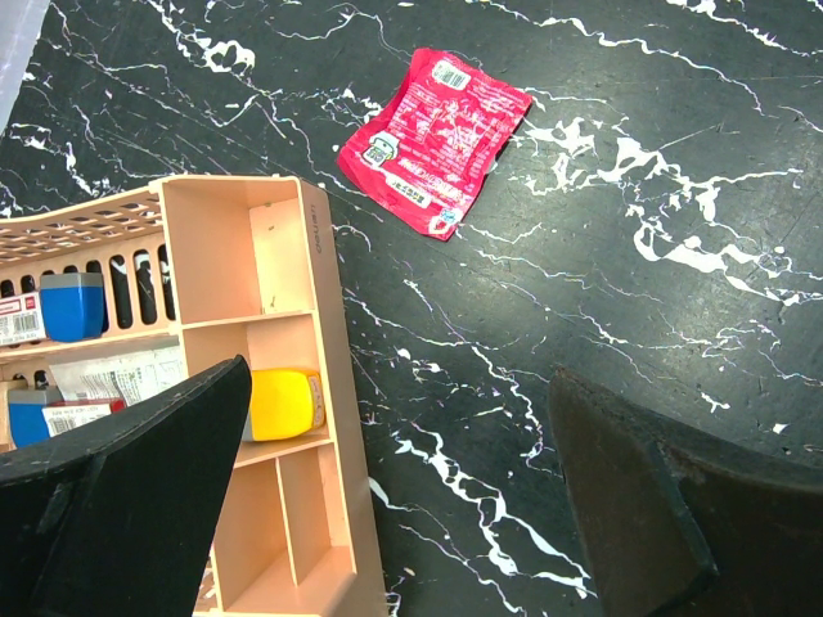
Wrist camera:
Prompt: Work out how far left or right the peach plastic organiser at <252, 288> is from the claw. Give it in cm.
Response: 10.3 to the left

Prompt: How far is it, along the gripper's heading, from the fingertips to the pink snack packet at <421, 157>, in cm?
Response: 19.9

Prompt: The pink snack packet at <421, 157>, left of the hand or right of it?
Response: right

